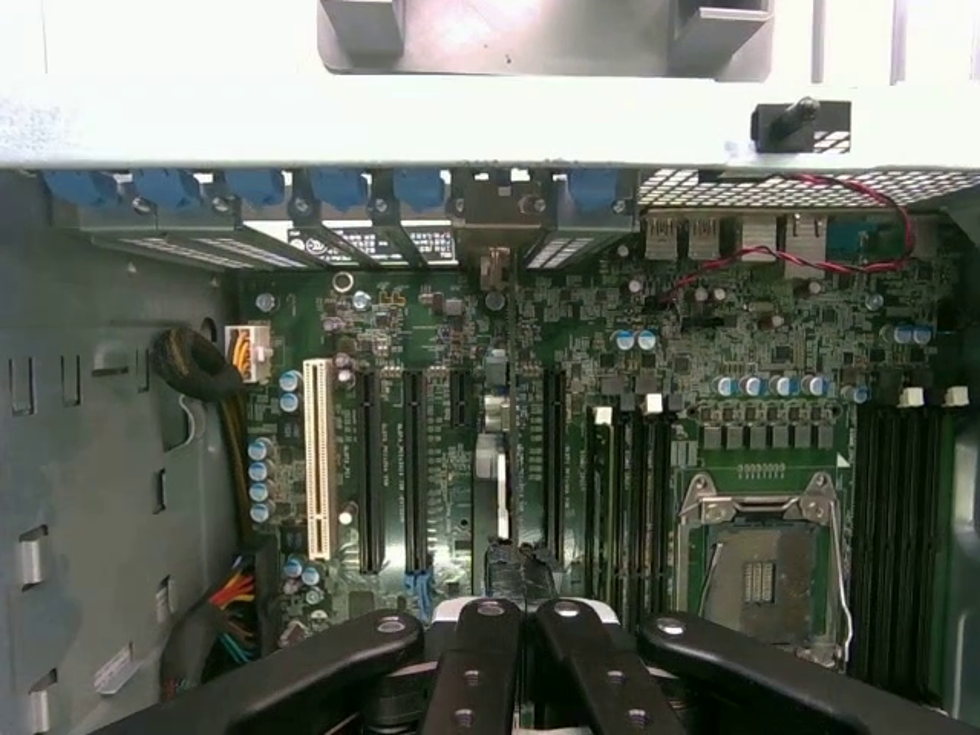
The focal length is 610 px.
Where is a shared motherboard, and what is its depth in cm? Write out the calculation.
Position in the image: (651, 432)
Edge pixels: (249, 430), (940, 457)
Size in the image = sqrt((940 - 249)^2 + (457 - 430)^2) = 692 px
Real size: about 31.4 cm
Distance from the camera = focal length * real size / size in the image = 610 * 31.4 / 692 = 27.7 cm
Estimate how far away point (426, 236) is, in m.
0.184
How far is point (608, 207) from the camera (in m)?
0.155
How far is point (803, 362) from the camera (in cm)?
27.0
